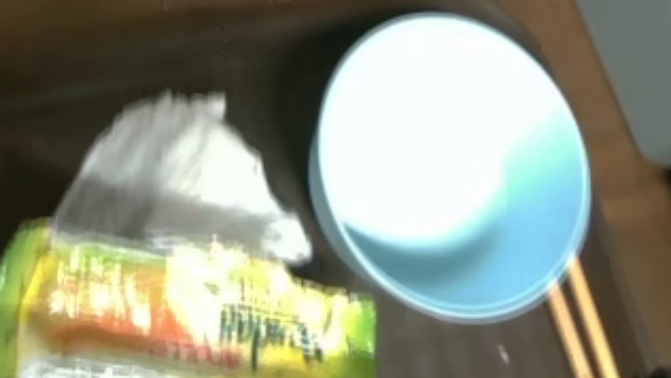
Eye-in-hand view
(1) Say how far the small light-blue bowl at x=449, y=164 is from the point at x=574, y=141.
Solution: 56mm
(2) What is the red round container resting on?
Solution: The container is light blue, not red; it rests on a dark surface.
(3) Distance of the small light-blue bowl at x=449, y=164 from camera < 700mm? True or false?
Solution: true
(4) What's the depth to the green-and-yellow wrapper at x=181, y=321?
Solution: 236mm
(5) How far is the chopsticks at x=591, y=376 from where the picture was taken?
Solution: 325mm
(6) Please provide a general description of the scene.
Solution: The photograph is a blurry close-up of several items on a dark brown surface. A light-blue round container, a crumpled white item and a colourful wrapper lie near one another, with two thin, light-brown sticks partly visible. Strong light washes out some of the detail.
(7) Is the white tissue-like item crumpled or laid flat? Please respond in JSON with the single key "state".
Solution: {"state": "crumpled"}
